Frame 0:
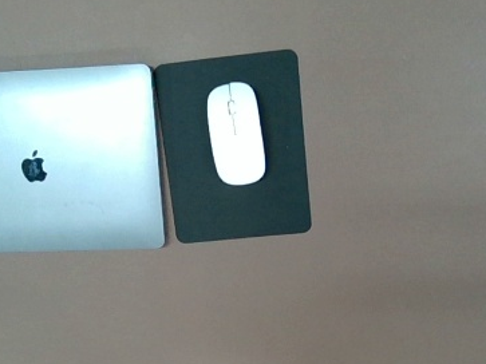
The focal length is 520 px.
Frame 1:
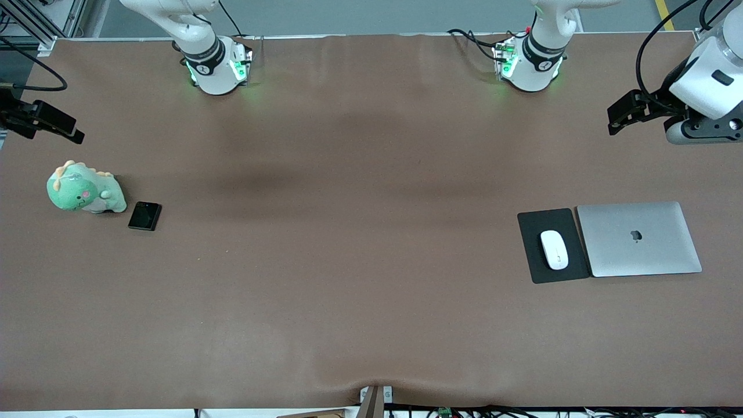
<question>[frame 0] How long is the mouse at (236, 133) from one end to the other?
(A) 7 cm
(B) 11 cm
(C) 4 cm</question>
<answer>B</answer>
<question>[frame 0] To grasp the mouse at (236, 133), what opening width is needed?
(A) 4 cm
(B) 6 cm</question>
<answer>B</answer>
